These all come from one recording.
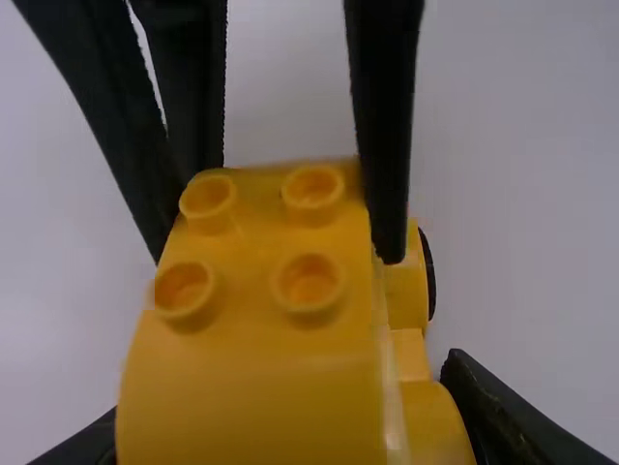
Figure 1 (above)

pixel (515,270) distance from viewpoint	11.7 centimetres
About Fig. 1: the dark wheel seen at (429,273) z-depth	9.7 centimetres
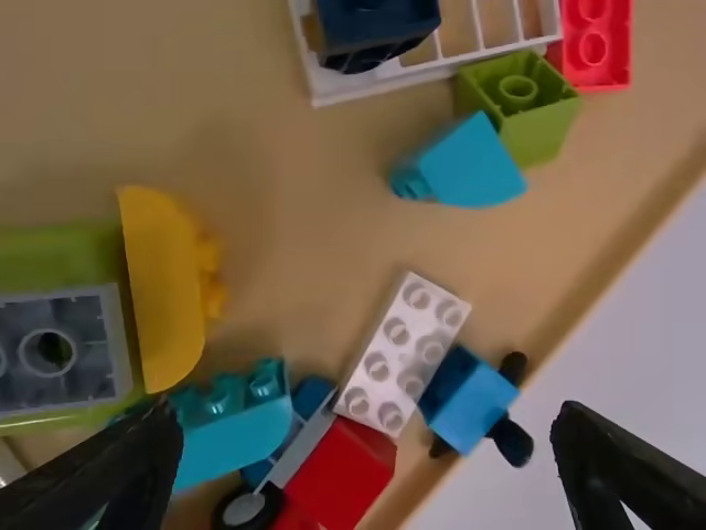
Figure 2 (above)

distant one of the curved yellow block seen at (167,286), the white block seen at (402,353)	the white block
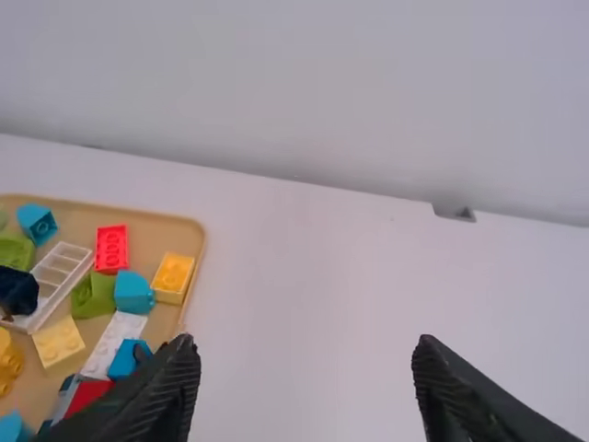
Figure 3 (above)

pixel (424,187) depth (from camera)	57.8 centimetres
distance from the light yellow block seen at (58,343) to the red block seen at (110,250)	11.6 centimetres
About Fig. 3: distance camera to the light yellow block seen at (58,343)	30.4 centimetres
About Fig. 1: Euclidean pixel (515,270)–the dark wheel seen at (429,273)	3.8 centimetres
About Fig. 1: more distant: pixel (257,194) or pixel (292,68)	pixel (292,68)
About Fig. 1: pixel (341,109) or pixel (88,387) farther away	pixel (341,109)
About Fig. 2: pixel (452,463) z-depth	19.2 centimetres
